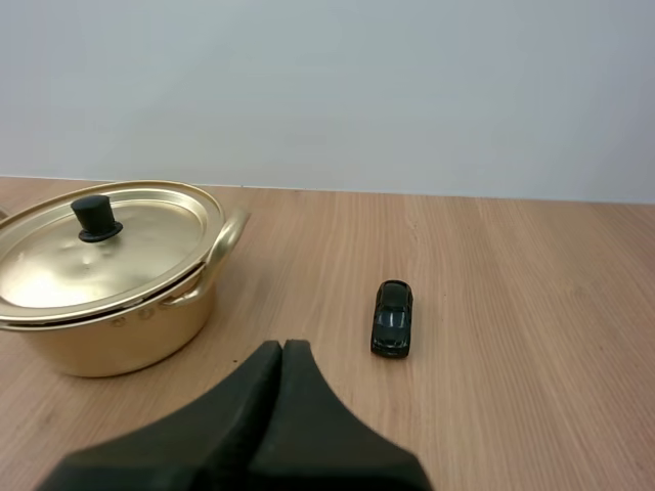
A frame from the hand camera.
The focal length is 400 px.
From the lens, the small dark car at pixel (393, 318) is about 28.2 centimeters away.
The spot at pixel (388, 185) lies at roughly 48.1 centimeters from the camera.
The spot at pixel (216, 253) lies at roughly 24.2 centimeters from the camera.
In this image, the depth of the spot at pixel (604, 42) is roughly 37.1 centimeters.
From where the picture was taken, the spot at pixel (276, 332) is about 29.8 centimeters away.
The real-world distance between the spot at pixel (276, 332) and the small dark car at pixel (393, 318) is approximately 8.7 centimeters.
